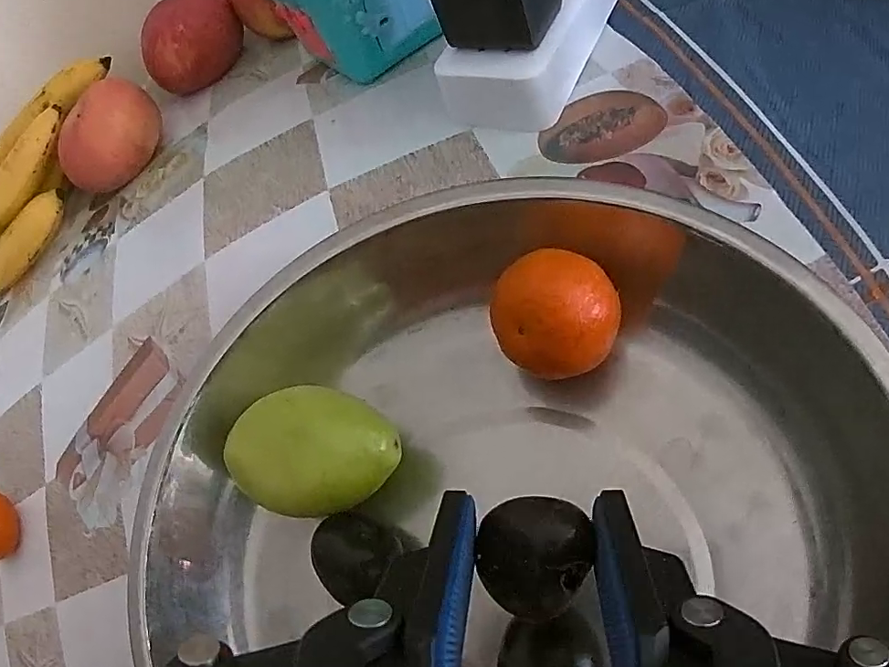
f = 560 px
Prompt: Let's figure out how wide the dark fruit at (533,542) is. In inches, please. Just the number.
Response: 1.0

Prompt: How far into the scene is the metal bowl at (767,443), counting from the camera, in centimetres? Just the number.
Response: 14.8

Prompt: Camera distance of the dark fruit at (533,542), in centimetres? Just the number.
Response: 11.0

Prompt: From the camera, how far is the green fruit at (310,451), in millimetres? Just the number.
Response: 142

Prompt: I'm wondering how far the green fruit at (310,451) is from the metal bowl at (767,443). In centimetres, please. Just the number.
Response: 12.7

